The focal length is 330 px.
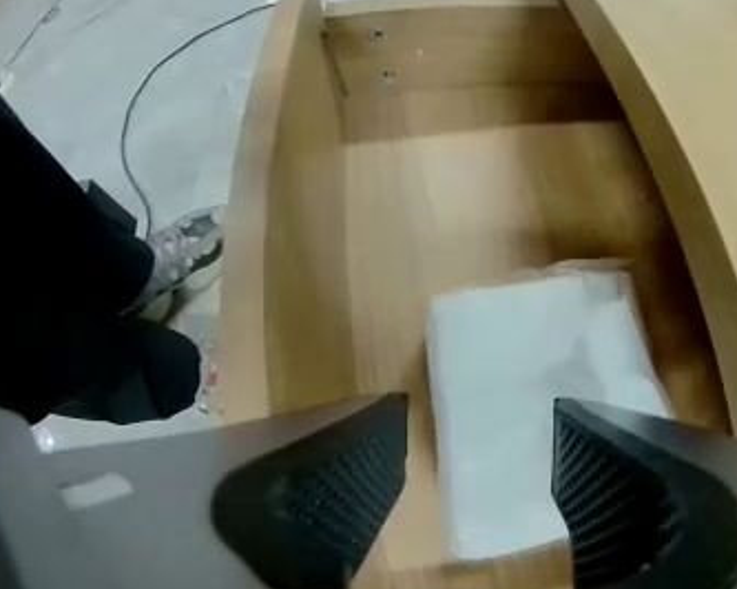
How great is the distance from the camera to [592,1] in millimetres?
79

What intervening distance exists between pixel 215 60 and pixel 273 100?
82.8 cm

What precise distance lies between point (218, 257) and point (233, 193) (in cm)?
47.1

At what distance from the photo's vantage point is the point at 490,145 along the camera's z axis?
0.594 feet

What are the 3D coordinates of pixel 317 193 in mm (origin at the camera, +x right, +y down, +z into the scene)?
(-24, -44, 150)

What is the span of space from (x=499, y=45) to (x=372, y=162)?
0.11 metres

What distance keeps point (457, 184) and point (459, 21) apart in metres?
0.10

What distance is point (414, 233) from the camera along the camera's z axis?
0.588ft

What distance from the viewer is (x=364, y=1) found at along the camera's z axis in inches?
5.72

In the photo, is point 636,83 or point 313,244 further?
point 313,244

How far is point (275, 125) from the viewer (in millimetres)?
114

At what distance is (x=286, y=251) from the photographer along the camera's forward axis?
0.12 metres

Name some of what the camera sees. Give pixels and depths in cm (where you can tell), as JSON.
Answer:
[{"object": "open wooden drawer", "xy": [297, 182], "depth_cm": 13.0}, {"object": "white soft pack", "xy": [532, 393]}]

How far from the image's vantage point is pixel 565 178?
0.17 m

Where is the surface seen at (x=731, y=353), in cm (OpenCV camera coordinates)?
(9.5, 2.2, 5.7)

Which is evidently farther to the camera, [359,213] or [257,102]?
[359,213]

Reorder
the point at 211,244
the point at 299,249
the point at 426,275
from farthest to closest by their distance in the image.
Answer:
the point at 211,244 → the point at 426,275 → the point at 299,249

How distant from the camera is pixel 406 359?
168 millimetres
